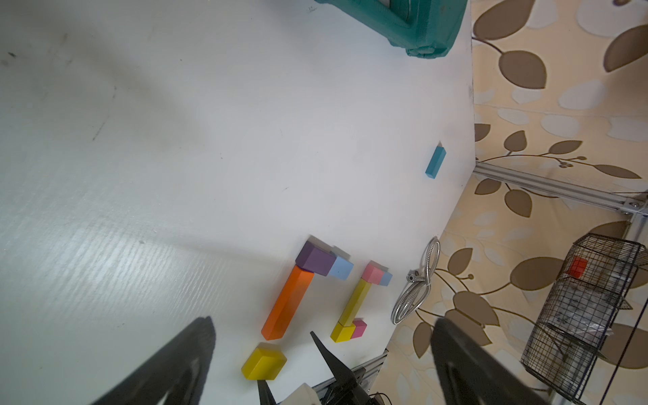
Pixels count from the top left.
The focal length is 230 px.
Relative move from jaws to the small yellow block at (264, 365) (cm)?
Left: 7.4 centimetres, down: 21.1 centimetres, forward: 10.4 centimetres
